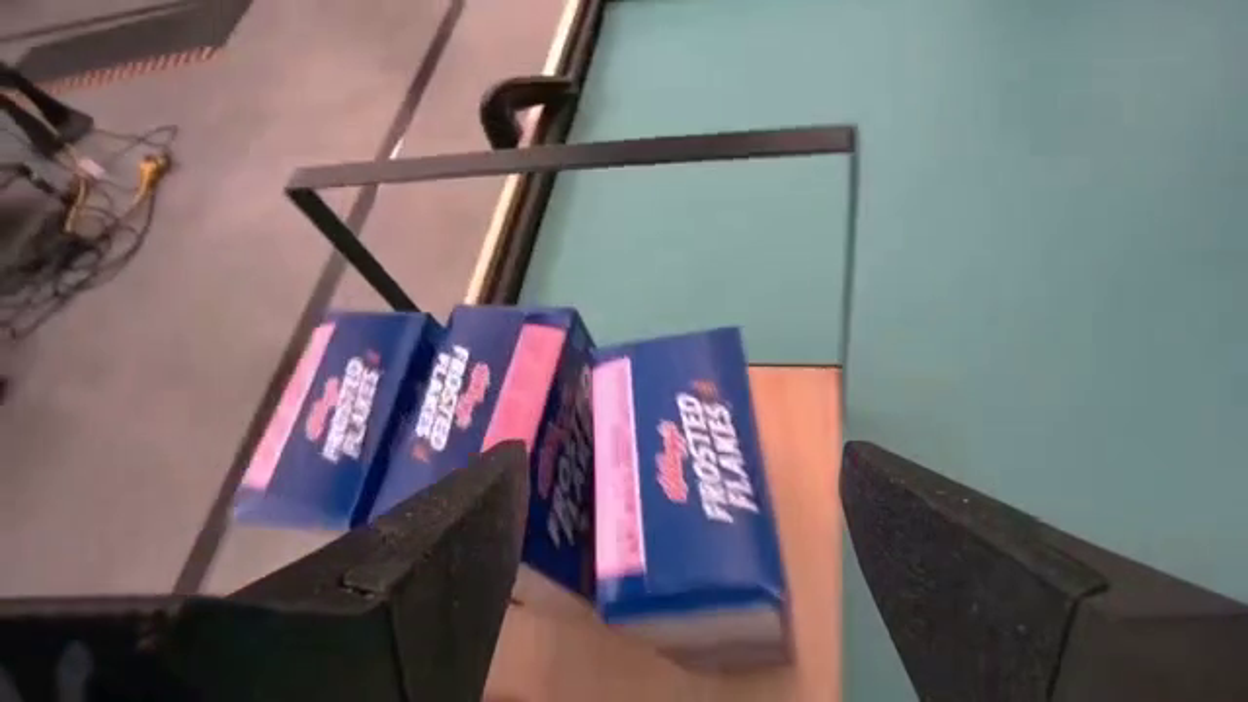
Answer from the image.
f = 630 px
1. Would nudging the camera leftward bring the blue cereal box near (314, 474) closer to the middle of the view?
yes
2. Should the camera swing left or right to bring the blue cereal box near (314, 474) toward the centre of the view?
left
